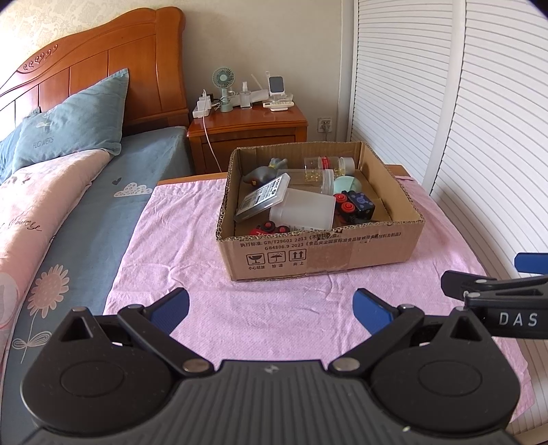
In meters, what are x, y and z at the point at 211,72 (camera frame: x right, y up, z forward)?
(-0.292, 0.785, 1.069)

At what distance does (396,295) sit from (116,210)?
0.672 meters

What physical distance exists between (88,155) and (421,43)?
118.4 cm

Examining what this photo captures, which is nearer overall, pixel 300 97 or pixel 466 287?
pixel 466 287

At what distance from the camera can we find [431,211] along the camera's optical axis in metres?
0.393

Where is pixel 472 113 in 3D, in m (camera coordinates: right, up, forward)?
(0.486, 0.281, 0.418)

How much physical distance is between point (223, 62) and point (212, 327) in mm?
1230

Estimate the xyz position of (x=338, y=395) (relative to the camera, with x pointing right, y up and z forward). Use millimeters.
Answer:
(16, -38, 48)

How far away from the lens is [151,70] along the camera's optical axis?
0.877m

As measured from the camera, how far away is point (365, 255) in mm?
302

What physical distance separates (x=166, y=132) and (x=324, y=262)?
0.966 meters

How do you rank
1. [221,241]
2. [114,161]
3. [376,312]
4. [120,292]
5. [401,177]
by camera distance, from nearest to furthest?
[376,312] < [221,241] < [120,292] < [401,177] < [114,161]

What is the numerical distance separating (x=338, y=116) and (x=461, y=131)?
0.929m

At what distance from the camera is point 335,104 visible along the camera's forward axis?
50.02 inches

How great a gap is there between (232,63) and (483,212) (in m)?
1.216

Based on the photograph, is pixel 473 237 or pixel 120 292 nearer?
pixel 120 292

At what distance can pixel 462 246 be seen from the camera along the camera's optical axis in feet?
1.087

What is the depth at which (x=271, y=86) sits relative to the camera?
0.985m

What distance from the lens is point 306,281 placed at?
31.6 centimetres

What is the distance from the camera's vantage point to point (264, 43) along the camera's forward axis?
1013mm

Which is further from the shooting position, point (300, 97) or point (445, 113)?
point (300, 97)

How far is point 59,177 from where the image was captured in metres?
0.567

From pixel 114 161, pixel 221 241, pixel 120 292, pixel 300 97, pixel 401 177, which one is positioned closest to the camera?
pixel 221 241
